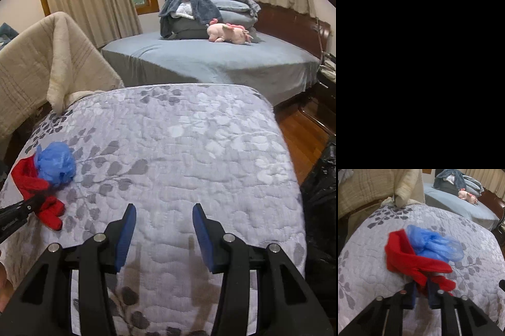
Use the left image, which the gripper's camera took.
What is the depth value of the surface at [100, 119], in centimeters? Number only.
27.9
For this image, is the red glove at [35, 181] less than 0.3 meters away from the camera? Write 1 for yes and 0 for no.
1
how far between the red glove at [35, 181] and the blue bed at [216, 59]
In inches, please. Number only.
26.1
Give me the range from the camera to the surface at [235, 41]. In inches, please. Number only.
29.1
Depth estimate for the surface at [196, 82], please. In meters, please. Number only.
0.466
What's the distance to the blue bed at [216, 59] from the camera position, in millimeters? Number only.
492
